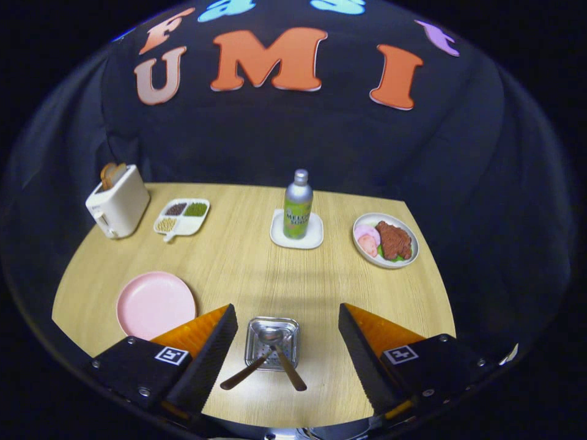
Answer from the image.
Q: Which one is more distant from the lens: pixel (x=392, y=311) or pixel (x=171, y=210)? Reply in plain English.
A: Out of pixel (x=392, y=311) and pixel (x=171, y=210), the one further from the camera is pixel (x=171, y=210).
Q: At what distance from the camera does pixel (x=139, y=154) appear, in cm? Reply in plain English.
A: Pixel (x=139, y=154) is at a depth of 66.9 cm.
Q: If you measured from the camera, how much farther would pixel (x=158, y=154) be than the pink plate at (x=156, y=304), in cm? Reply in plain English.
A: The camera's distance to pixel (x=158, y=154) is greater than its distance to the pink plate at (x=156, y=304) by 36.2 cm.
